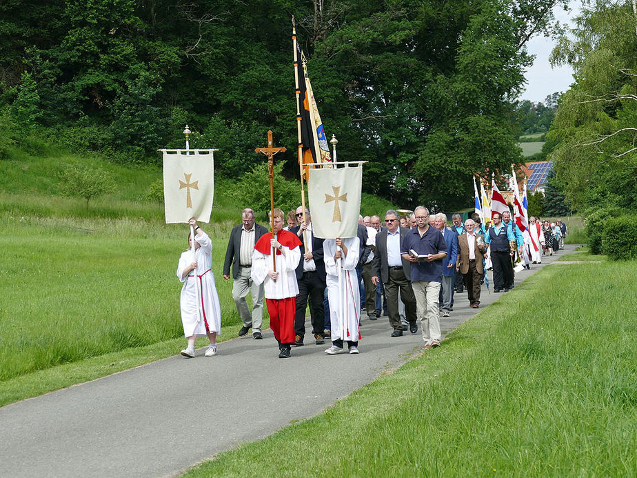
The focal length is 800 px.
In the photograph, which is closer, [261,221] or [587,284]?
[587,284]

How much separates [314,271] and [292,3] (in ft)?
154

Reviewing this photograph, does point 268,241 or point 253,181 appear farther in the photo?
point 253,181

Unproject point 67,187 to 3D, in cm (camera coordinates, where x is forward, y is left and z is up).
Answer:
(3925, 1236, 251)

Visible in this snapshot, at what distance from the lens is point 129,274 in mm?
23594

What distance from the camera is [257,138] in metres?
54.2

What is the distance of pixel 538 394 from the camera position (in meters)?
6.60

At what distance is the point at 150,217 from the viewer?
4066 cm

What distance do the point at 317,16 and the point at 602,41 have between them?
2448 cm

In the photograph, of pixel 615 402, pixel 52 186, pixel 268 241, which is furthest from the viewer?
pixel 52 186

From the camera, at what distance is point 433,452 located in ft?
17.3

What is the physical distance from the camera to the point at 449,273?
56.6ft

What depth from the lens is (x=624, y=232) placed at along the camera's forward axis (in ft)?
97.0

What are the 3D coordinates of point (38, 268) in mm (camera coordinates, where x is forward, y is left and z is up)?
(23422, 8207, -870)

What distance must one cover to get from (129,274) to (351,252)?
12.9m

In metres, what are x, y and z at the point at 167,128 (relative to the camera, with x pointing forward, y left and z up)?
(53.25, 10.05, 7.36)

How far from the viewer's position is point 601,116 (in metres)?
40.4

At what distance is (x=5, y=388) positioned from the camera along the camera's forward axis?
9820 mm

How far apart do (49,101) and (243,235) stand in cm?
4119

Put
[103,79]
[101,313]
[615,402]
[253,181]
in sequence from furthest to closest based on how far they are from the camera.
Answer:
[103,79] > [253,181] > [101,313] > [615,402]

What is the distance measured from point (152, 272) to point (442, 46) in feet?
150

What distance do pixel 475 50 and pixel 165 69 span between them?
70.8 feet

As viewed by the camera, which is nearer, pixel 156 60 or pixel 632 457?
pixel 632 457
